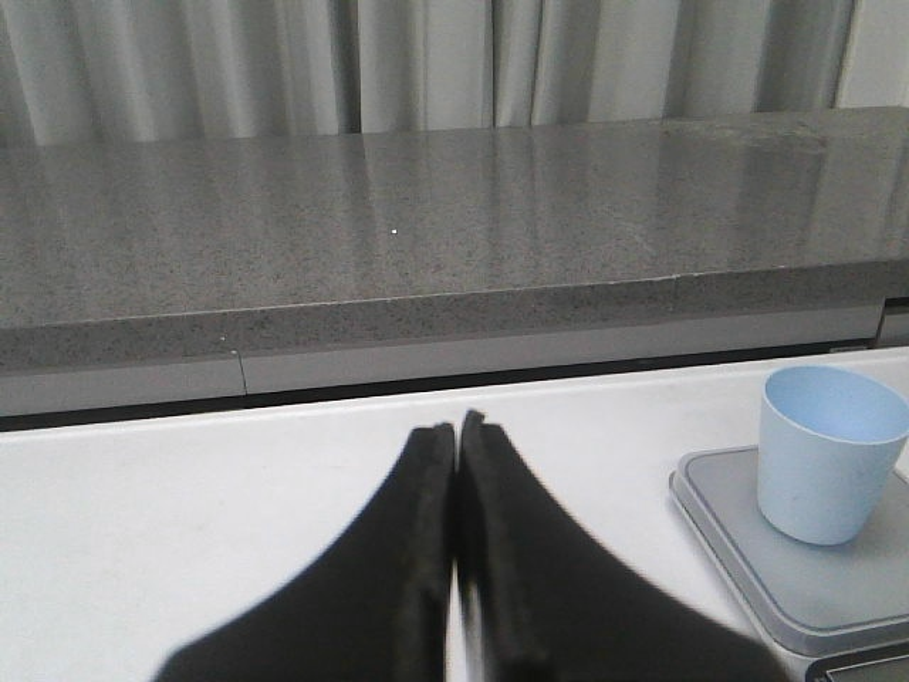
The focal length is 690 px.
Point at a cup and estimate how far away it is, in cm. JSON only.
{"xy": [834, 489], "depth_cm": 36.8}
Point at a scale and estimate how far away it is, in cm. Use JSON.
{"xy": [828, 607], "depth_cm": 36.3}
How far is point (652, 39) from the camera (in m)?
1.108
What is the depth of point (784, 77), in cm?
117.7
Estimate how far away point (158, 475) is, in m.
0.514
